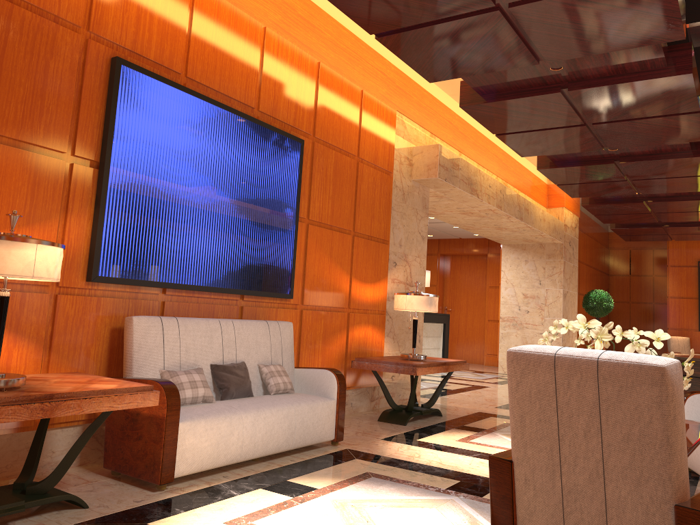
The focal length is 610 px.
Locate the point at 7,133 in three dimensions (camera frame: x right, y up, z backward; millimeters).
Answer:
(-1901, 580, -3358)

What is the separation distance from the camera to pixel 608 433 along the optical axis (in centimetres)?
179

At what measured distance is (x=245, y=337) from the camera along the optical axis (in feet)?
14.8

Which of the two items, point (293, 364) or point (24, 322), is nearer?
point (24, 322)

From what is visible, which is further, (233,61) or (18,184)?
(233,61)

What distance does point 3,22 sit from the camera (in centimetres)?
335

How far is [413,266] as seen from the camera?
757cm

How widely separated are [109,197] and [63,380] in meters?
1.23

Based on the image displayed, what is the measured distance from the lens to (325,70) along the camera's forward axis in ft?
19.5

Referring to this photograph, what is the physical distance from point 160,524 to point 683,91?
560 centimetres

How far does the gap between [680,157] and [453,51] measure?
14.4 feet

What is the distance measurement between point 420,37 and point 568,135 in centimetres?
307

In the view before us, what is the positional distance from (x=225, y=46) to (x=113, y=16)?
3.35 feet

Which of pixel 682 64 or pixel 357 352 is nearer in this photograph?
pixel 682 64

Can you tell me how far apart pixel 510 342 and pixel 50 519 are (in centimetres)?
1109

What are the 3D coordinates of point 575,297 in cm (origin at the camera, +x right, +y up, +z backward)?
(496, -129, -1330)

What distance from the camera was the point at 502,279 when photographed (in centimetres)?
1305

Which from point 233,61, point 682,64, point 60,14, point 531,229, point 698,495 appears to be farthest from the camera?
point 531,229

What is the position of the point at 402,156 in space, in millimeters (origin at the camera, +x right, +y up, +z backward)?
(636, 989, -7364)

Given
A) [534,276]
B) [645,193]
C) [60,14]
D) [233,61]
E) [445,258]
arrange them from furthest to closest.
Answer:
[445,258] → [534,276] → [645,193] → [233,61] → [60,14]

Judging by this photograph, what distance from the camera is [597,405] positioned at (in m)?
1.81

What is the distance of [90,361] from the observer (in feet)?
12.3

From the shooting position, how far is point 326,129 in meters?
5.94
